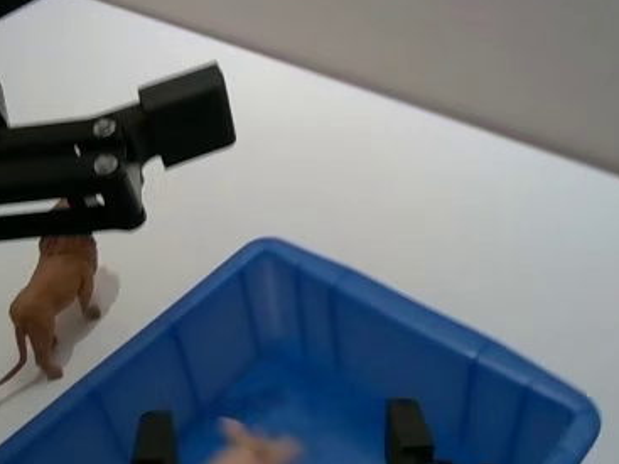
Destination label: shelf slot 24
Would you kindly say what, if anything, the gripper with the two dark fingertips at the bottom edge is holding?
Nothing that can be clearly seen
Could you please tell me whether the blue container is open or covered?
Open, with no lid
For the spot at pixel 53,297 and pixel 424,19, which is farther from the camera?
pixel 424,19
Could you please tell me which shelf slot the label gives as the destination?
The label gives shelf slot 24.
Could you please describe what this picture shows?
A blue plastic bin with a blurry tan object inside sits on a white surface, with a brown animal figurine to its left and a black robotic arm part or gripper above the figurine.
